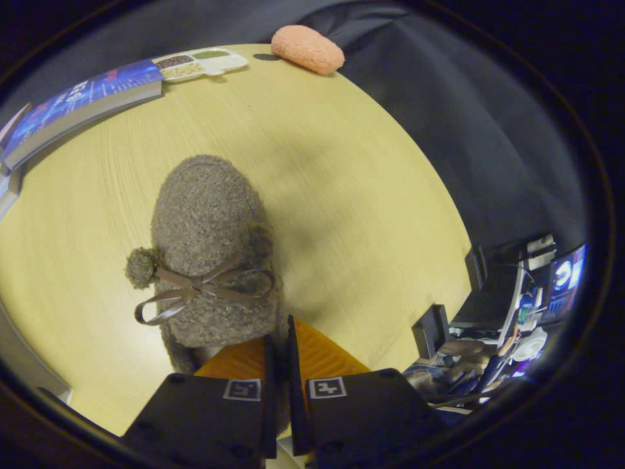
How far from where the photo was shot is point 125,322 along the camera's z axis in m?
0.111

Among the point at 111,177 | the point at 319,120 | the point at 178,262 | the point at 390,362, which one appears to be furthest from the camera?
the point at 319,120

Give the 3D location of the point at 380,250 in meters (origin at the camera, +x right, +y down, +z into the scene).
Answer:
(0.073, 0.019, 0.219)

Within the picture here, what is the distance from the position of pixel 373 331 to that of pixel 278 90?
1.239 feet

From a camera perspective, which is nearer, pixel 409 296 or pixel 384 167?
pixel 409 296

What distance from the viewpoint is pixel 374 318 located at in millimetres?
196

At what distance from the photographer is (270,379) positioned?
0.067 m

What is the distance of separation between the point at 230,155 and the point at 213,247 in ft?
0.452

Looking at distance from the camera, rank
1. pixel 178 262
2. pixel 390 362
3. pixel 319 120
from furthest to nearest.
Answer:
pixel 319 120
pixel 390 362
pixel 178 262

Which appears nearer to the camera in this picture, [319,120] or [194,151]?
[194,151]

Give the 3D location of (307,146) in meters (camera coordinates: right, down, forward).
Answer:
(-0.002, -0.114, 0.224)

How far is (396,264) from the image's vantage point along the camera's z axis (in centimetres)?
22.4

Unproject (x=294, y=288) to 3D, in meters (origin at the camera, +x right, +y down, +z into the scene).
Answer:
(-0.014, 0.053, 0.175)

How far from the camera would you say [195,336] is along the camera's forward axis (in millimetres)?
80

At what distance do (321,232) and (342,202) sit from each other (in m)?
0.046

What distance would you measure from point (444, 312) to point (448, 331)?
0.131 ft

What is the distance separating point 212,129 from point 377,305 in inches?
10.90

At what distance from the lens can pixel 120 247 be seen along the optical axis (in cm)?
12.7

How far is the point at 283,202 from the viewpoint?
7.61 inches

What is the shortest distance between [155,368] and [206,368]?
0.351ft

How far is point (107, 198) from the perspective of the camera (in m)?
0.131

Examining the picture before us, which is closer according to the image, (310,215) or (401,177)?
(310,215)

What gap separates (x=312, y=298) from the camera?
17.8 centimetres
